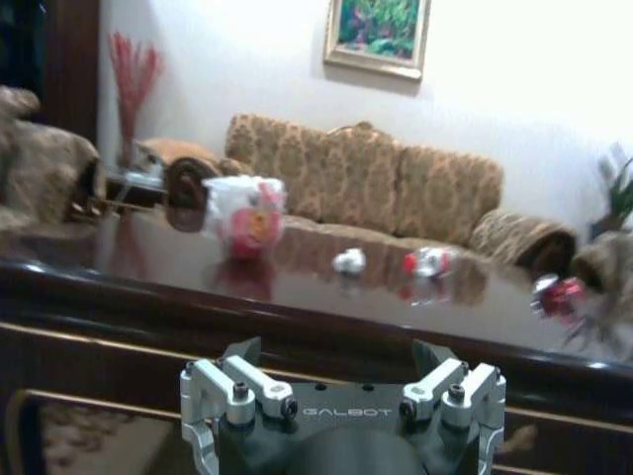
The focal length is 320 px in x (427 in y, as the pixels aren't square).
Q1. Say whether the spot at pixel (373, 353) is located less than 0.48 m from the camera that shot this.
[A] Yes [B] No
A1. [B]

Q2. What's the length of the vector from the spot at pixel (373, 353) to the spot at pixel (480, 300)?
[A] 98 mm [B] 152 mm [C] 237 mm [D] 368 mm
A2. [D]

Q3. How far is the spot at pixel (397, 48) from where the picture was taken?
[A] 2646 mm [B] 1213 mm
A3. [A]

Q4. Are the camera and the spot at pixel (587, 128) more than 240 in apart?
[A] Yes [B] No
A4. [B]

